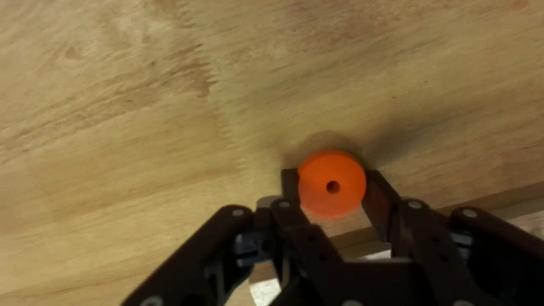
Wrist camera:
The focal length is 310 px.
1. How far off is the surface at x=429, y=184 from whoever took this picture?
0.170m.
2. What is the distance between the camera and the surface at x=32, y=26?
0.158m.
3. Please report the distance between the lens and the surface at x=196, y=278.
0.086m.
4. depth from camera for the surface at x=324, y=51
0.153m.
5. Work out how far the surface at x=290, y=51 is from the camera's viewpoint.
0.154m.
